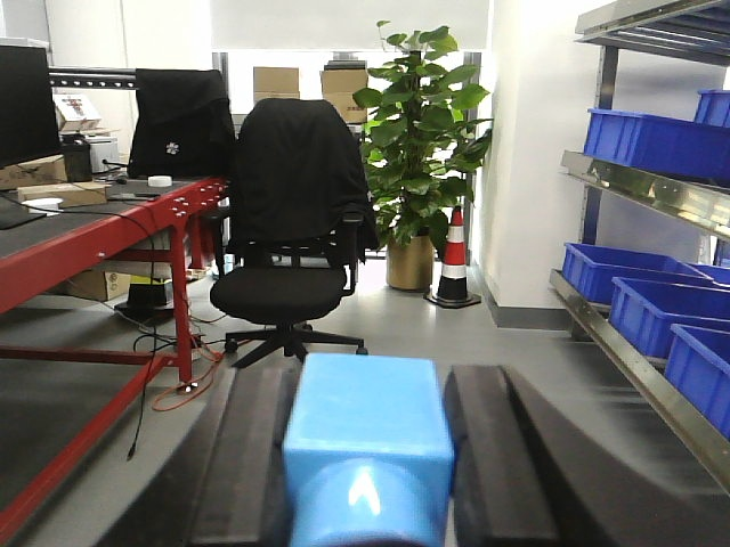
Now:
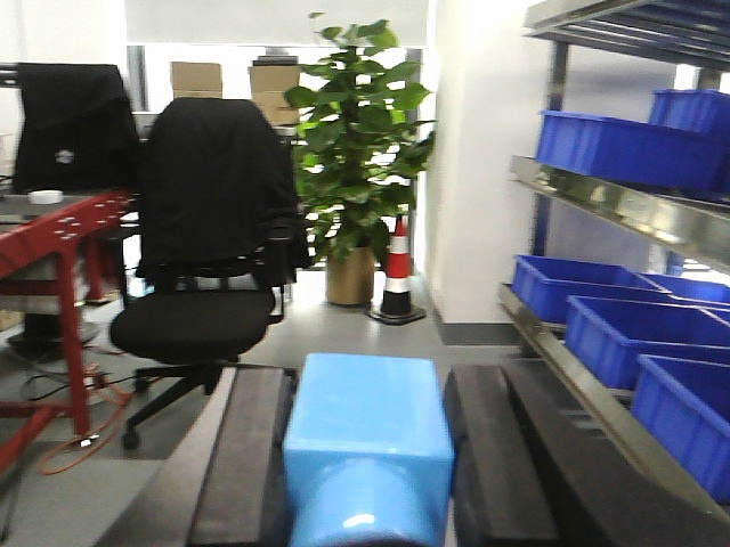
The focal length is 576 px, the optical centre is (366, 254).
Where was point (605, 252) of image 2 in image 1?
[653, 243]
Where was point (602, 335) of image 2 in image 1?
[642, 310]
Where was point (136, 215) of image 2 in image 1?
[227, 201]
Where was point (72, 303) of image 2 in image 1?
[183, 269]
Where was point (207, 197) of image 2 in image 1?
[288, 185]
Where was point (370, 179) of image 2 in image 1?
[430, 173]
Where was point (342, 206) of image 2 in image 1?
[404, 199]
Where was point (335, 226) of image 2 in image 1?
[397, 217]
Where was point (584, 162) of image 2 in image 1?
[627, 155]
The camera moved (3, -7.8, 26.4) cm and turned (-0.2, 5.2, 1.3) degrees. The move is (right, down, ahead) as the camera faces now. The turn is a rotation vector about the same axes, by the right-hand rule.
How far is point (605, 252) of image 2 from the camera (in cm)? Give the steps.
In image 1: (653, 243)
Lens distortion: small
Without the rotation = (653, 243) rotated by (0.2, -5.2, -1.3) degrees = (590, 236)
Parallax in y = 236 − 252 = -16 px
Pixels from centre = 236 − 254 = -18 px
Depth = (focal length × move down − pixels from centre × move ahead) / parallax = (576 × (-7.8) − (-18) × 26.4) / (-16) = (-4492.8 − (-475.2)) / (-16) = -4017.6 / (-16) = 251.1 cm
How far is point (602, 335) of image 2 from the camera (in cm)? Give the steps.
In image 1: (642, 310)
Lens distortion: small
Without the rotation = (642, 310) rotated by (0.2, -5.2, -1.3) degrees = (581, 300)
Parallax in y = 300 − 335 = -35 px
Pixels from centre = 300 − 254 = 46 px
Depth = (focal length × move down − pixels from centre × move ahead) / parallax = (576 × (-7.8) − 46 × 26.4) / (-35) = (-4492.8 − 1214.4) / (-35) = -5707.2 / (-35) = 163.1 cm
